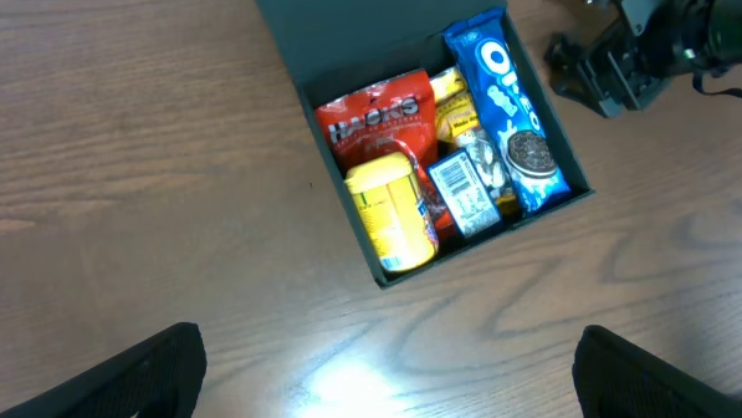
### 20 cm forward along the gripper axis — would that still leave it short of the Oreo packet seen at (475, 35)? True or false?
true

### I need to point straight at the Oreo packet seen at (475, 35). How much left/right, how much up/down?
Go 7.5 cm right and 5.0 cm up.

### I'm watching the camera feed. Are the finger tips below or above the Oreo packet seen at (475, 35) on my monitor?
In the photo, the finger tips are below the Oreo packet seen at (475, 35).

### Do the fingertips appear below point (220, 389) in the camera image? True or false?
False.

